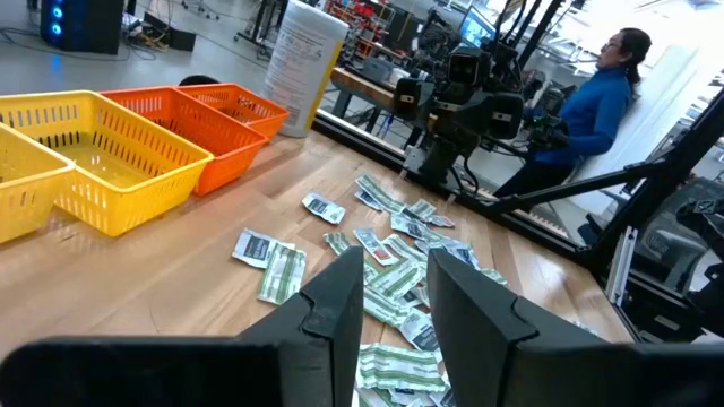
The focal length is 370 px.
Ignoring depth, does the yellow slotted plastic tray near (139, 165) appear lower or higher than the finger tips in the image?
Higher
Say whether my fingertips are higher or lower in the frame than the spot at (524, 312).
Higher
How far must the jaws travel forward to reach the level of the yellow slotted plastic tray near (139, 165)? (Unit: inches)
10.8 inches
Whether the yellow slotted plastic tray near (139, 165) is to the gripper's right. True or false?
False
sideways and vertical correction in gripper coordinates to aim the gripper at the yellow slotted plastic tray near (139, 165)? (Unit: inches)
9.7 inches to the left / 1.3 inches down
